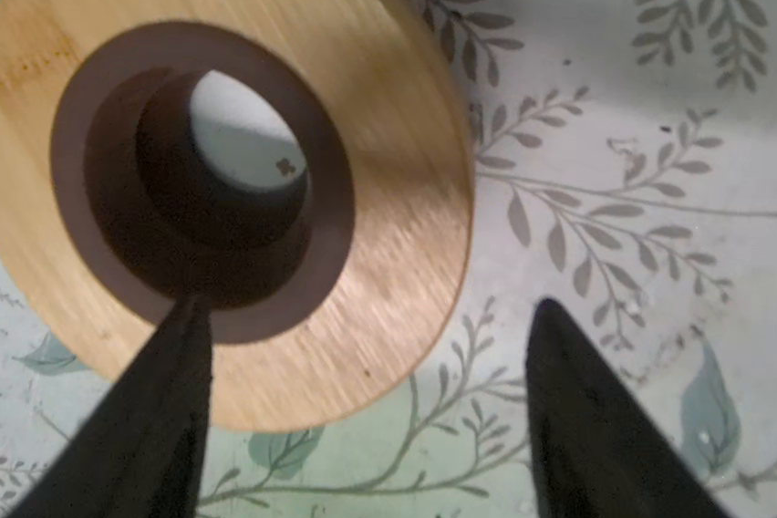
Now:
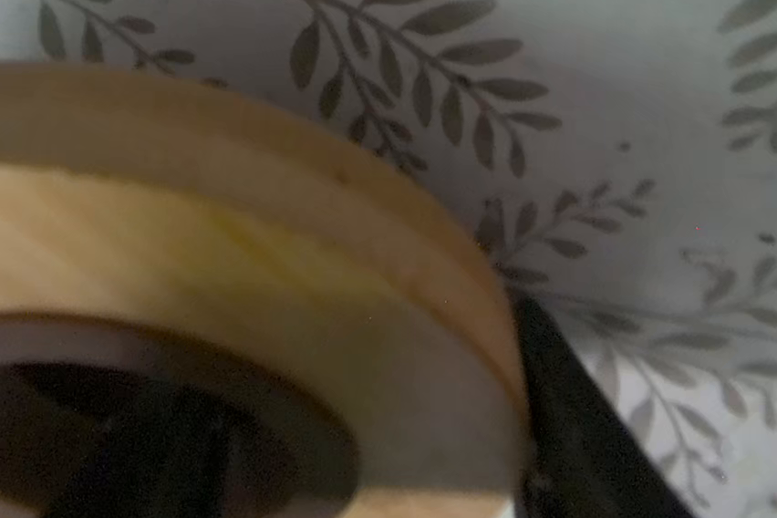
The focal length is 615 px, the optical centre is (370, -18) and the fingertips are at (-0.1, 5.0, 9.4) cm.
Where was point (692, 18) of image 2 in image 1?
out of view
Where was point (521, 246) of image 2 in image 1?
[495, 140]
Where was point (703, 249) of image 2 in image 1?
[623, 139]
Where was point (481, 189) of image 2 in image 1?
[467, 96]
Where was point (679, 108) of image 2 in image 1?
[603, 34]
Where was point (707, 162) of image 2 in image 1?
[623, 73]
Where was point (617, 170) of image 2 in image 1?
[563, 79]
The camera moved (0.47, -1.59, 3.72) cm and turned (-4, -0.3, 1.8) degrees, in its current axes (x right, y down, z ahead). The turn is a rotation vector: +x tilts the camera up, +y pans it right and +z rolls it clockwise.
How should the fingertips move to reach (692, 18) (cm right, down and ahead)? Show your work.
Same point in image 1: out of view, so can't triangulate
Depth ≈ 7.8 cm
Right of the camera = (x - centre x) · depth / focal length = (692 - 370) · 7.8 / 615 = 4.1 cm
Down from the camera = (y - centre y) · depth / focal length = (18 - (-18)) · 7.8 / 615 = 0.5 cm
From the fingertips = (right, down, depth) - fingertips = (4.1, 0.5, 7.8) - (-0.1, 5.0, 9.4) = (4.2, -4.5, -1.6) cm
Between the fingers? no
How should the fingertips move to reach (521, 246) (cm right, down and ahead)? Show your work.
Same point in image 1: (495, 140)
Lens distortion: small
With the camera's turn undone = (495, 140) rotated by (4, 0.3, -1.8) degrees = (501, 91)
Parallax in y = 91 - 246 = -155 px
Pixels from centre = 91 - (-18) = 109 px
Depth = (focal length · move down - pixels from centre · move ahead) / parallax = (615 · (-1.59) - 109 · 3.72) / (-155) = (-977.85 - 405.48) / (-155) = -1383.33 / (-155) = 8.9 cm
Right of the camera ≈ 2.2 cm
Down from the camera ≈ 3.6 cm
From the fingertips = (right, down, depth) - fingertips = (2.2, 3.6, 8.9) - (-0.1, 5.0, 9.4) = (2.3, -1.4, -0.5) cm
Between the fingers? maybe
